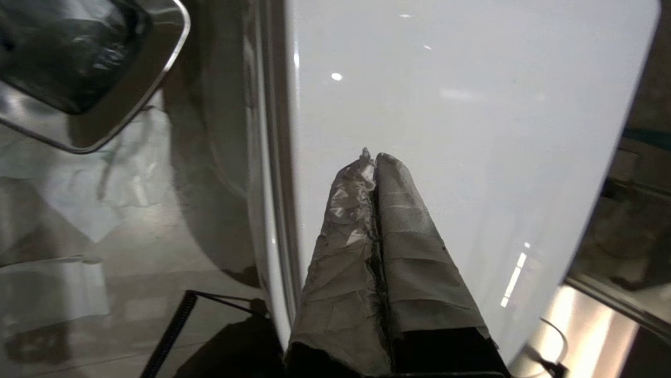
[request] How much more depth does point (572, 95) have than point (262, 122)?
[reply] About 82 mm
[request] Which of point (107, 197) and point (609, 320) is at the front, depth-wise?
[reply] Point (107, 197)
[request] Please report the distance between the lens and point (270, 173).
[reply] About 317 mm
[request] How far would I have to move to get from point (572, 95) to point (59, 339) in a straight line?
[reply] About 820 mm
[request] Say how far point (270, 173) is from point (107, 197).
[reply] About 453 mm
[request] Find the distance between point (222, 45) and point (609, 320).
[reply] About 1300 mm
[request] Estimate how far from the lens point (222, 45) is.
[reply] About 654 mm
